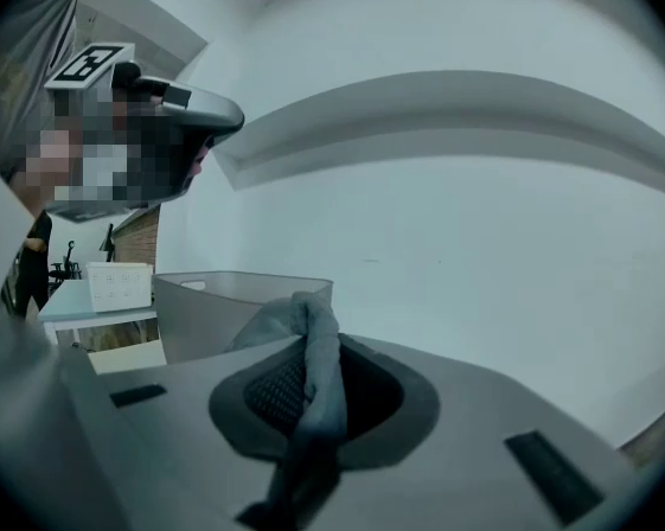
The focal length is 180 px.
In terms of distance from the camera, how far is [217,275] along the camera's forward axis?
0.469 m

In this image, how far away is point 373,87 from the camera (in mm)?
320

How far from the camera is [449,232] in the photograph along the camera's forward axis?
402 millimetres

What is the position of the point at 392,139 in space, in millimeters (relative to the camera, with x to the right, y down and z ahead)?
(179, -365, 437)

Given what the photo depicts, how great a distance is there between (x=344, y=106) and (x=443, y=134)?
29.5cm

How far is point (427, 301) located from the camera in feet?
1.415

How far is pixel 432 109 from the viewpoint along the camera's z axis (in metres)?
0.369

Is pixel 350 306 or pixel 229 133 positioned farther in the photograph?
pixel 350 306

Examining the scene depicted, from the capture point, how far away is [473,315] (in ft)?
1.268

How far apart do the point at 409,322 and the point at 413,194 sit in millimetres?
340

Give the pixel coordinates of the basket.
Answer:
[227, 302]

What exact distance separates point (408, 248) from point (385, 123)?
0.385 metres

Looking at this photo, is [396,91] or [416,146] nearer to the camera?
[396,91]

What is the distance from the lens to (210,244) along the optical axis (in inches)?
23.72

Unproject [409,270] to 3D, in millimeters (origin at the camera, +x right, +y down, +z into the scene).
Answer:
(199, 16, 445)

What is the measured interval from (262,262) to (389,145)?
1.865 feet

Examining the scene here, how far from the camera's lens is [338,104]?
391 mm

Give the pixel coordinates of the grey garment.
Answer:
(319, 363)
